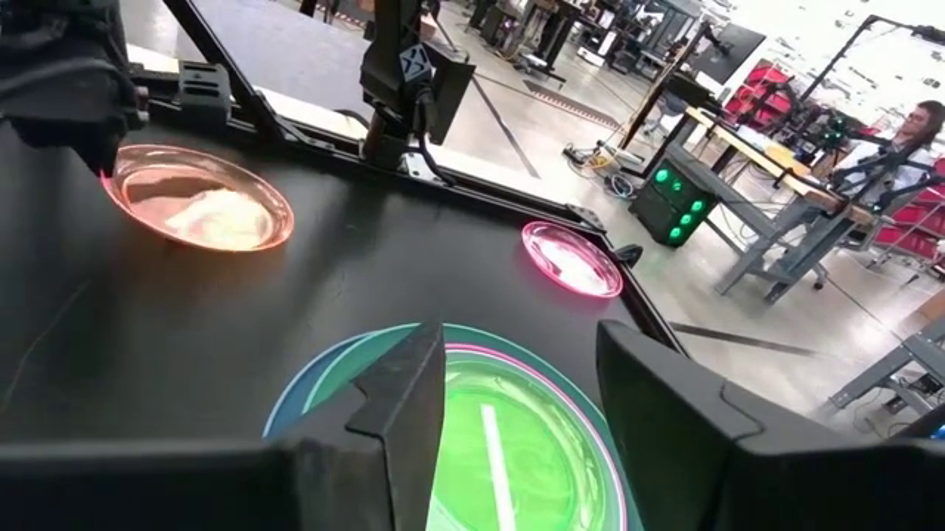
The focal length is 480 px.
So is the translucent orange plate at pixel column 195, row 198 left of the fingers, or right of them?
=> Confirmed: left.
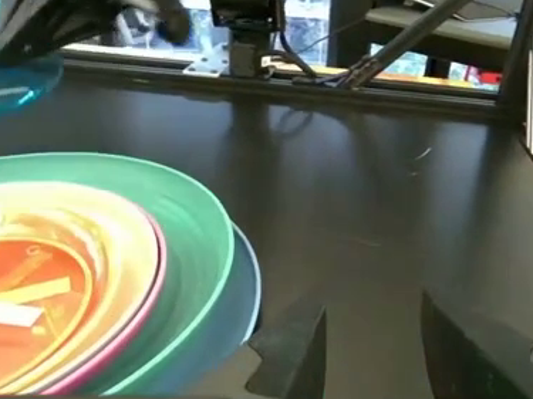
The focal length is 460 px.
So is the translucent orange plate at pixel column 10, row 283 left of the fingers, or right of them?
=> Confirmed: left.
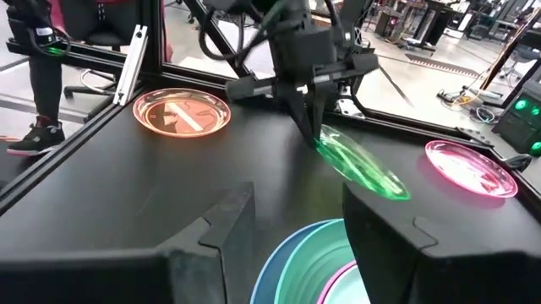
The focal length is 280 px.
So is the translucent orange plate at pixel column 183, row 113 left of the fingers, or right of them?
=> Confirmed: left.
